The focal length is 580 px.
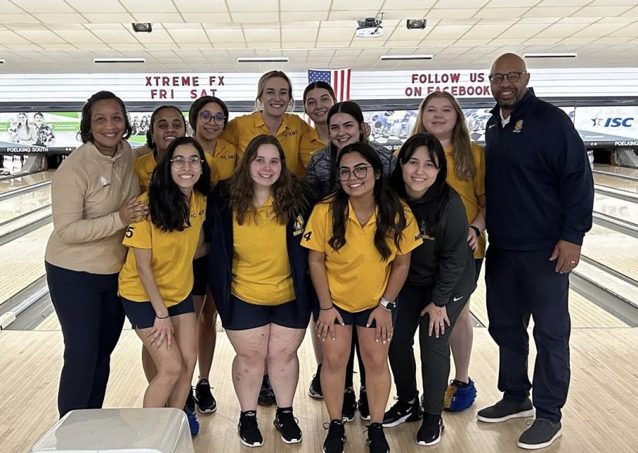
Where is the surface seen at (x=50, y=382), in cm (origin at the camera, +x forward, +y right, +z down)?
(279, -128, 75)

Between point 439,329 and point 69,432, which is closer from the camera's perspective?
point 69,432

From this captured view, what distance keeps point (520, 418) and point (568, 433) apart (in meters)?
0.20

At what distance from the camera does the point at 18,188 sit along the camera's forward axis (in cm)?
934

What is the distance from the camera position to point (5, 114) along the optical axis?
1111 centimetres

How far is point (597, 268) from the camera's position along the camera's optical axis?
489 cm

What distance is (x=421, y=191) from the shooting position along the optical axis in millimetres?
2107

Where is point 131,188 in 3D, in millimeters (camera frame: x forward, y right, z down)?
(2109, -679, -136)

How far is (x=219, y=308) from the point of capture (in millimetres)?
2158

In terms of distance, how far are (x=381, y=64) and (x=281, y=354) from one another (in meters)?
8.31

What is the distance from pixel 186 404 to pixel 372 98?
9.16 m

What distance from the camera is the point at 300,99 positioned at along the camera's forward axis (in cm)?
1092

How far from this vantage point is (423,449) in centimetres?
219

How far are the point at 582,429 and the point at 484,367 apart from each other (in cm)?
67

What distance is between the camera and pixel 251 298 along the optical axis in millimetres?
2141

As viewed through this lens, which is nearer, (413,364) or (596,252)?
(413,364)

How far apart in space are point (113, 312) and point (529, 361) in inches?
80.4

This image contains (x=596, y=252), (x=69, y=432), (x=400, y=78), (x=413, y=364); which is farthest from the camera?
(x=400, y=78)

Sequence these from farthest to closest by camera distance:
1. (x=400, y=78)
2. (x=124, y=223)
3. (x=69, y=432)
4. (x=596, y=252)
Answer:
(x=400, y=78) > (x=596, y=252) > (x=124, y=223) > (x=69, y=432)

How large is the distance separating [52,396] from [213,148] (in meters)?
1.35

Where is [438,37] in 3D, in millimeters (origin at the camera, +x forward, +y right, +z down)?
(7180, 1472, -2324)

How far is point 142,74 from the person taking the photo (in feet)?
34.8
